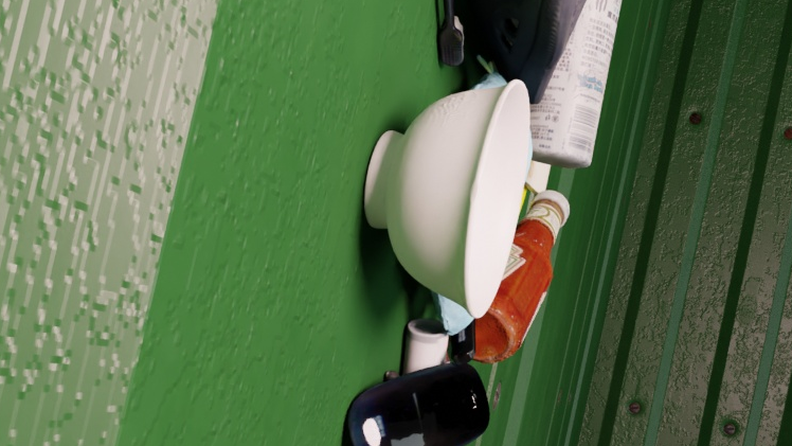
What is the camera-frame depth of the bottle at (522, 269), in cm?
77.0
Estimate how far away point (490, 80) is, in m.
0.58
